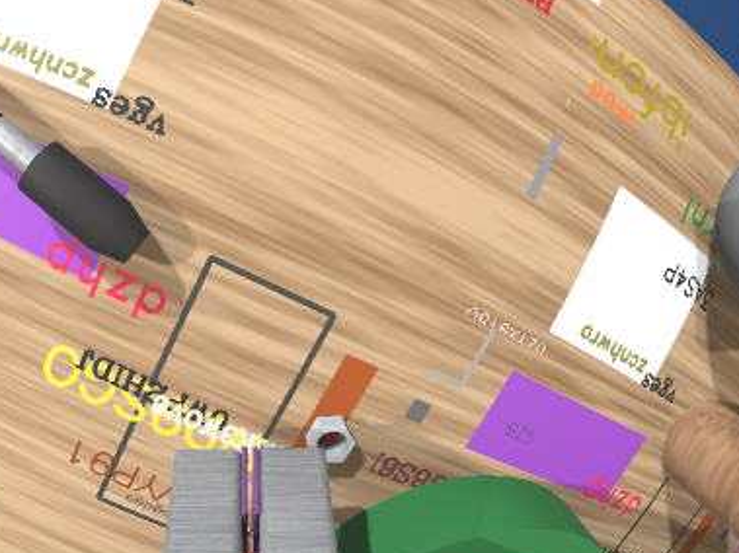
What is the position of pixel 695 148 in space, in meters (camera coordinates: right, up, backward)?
(0.090, 0.033, -0.134)

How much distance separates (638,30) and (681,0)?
0.067 feet

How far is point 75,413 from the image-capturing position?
114 millimetres

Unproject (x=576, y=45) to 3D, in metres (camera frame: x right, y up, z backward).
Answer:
(0.051, 0.053, -0.121)

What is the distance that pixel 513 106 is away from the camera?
0.120m

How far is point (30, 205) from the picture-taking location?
10.2 centimetres

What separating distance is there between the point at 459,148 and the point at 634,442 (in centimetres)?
10.1

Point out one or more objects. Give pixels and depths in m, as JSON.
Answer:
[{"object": "nut", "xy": [340, 444], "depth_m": 0.128}, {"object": "plug", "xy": [51, 176], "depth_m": 0.091}]

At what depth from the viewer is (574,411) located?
14.3cm

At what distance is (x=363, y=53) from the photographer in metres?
0.111

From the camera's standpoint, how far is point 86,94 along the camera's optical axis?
0.100m

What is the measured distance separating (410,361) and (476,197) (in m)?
0.039

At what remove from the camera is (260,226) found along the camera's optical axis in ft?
0.374

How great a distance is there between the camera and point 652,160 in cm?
13.2
